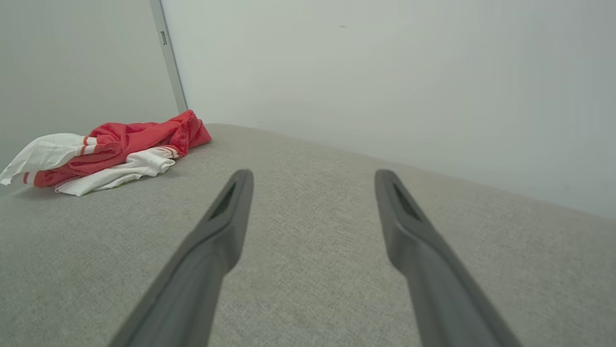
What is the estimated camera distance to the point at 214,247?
0.08 meters

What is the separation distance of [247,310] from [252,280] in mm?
26

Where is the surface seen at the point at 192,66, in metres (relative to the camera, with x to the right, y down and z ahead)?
(-0.337, -0.315, 0.886)

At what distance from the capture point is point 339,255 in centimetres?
25.1

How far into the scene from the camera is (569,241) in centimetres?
25.5

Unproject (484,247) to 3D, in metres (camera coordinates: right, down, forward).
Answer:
(0.145, 0.061, 0.252)

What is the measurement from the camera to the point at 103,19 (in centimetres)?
75.1

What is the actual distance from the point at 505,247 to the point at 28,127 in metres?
0.94

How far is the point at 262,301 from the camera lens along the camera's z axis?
0.22 metres

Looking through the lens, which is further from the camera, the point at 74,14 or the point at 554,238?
the point at 74,14

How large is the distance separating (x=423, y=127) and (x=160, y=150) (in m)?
0.42

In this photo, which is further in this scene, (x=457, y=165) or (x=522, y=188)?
(x=457, y=165)

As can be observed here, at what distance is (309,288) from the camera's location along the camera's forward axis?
225mm

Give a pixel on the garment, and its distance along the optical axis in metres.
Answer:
(110,148), 0.379 metres

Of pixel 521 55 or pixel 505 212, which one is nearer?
pixel 505 212

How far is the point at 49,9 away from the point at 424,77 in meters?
0.82

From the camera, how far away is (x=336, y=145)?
0.67 m

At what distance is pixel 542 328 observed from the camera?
18.5 centimetres
